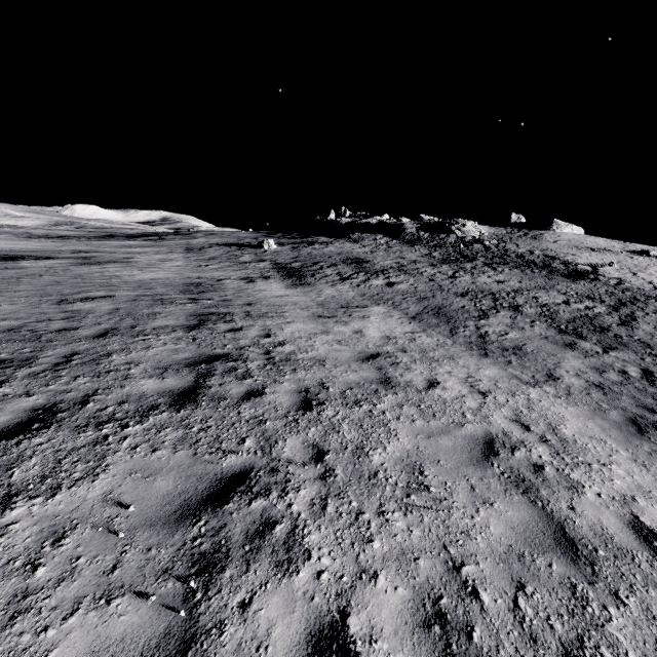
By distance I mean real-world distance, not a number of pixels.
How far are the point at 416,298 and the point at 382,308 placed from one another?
10.4 ft

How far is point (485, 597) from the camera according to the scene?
3.05m

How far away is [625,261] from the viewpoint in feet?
109

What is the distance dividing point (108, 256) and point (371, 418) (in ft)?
82.8

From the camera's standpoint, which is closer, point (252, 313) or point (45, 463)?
point (45, 463)

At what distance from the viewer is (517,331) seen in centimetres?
1351

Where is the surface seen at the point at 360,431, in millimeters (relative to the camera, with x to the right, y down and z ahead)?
(529, 1689, 5379)

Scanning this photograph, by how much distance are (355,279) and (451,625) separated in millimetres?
19604

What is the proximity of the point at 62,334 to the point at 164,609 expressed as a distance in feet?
25.5

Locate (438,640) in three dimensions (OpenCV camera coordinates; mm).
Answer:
(903, 2549, 2688)

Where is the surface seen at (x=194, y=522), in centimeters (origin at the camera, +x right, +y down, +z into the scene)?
(-141, 204, 346)

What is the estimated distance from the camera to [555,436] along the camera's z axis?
6012mm

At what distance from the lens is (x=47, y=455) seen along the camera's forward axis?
161 inches

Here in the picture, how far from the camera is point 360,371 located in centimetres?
789

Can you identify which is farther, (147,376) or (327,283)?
(327,283)

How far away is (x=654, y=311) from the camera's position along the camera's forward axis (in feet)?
56.0

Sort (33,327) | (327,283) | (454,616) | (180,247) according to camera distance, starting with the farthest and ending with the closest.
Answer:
(180,247) → (327,283) → (33,327) → (454,616)

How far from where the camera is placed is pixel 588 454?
5.60 m

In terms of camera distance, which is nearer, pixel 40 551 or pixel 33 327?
pixel 40 551

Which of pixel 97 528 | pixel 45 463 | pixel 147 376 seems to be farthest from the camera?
pixel 147 376

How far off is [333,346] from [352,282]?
11721mm

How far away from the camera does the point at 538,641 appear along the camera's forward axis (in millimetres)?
2756

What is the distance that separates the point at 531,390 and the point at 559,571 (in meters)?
5.48
